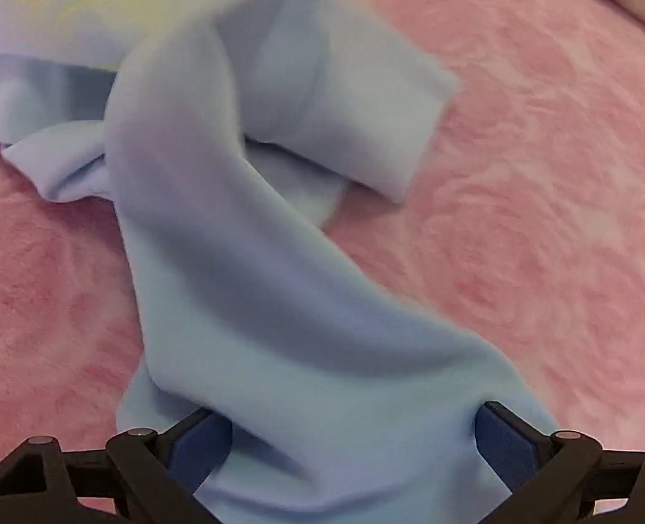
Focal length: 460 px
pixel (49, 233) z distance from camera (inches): 8.1
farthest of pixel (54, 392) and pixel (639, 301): pixel (639, 301)
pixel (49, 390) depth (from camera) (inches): 6.8
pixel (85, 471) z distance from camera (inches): 3.1
